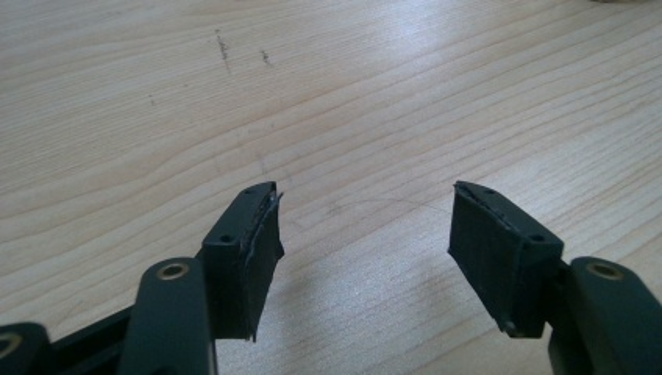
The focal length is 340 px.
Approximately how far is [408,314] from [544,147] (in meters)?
0.093

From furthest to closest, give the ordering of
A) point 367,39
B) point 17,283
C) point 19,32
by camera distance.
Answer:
point 19,32, point 367,39, point 17,283

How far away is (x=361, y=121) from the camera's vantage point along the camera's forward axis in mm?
157

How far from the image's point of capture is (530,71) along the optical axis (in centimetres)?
16.6

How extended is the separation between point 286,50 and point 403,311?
146 millimetres

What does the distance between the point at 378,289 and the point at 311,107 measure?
0.091m

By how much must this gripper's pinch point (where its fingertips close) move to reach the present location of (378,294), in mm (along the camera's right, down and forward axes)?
(6, 31, 5)

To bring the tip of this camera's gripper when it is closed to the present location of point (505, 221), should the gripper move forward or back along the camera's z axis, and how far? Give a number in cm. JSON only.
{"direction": "back", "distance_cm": 3.7}

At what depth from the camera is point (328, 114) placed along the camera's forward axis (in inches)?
6.32

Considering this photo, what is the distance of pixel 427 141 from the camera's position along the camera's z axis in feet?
0.489

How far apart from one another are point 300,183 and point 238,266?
77 mm

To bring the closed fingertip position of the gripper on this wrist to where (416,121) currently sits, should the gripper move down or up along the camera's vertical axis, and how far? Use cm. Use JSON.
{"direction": "up", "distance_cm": 3.7}

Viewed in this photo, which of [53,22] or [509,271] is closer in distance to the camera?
[509,271]

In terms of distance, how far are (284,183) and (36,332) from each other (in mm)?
97

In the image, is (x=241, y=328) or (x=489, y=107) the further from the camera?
(x=489, y=107)

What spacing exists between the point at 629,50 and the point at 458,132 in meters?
0.104

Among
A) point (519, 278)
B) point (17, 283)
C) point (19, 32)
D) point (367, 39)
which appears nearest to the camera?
point (519, 278)

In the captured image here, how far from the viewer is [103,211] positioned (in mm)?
143

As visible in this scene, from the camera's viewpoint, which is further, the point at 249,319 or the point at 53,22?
the point at 53,22

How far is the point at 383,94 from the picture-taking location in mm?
165

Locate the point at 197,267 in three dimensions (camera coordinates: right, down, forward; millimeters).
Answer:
(-26, 16, 66)

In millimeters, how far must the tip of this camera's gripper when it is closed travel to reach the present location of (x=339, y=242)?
22

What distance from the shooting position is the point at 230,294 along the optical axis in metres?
0.070

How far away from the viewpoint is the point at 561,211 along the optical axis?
0.420 ft

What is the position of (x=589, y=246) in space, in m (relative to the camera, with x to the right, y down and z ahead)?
(0.094, 0.021, 0.121)

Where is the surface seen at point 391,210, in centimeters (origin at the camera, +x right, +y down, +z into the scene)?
(2.4, 0.9, 13.3)

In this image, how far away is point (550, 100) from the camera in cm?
15.5
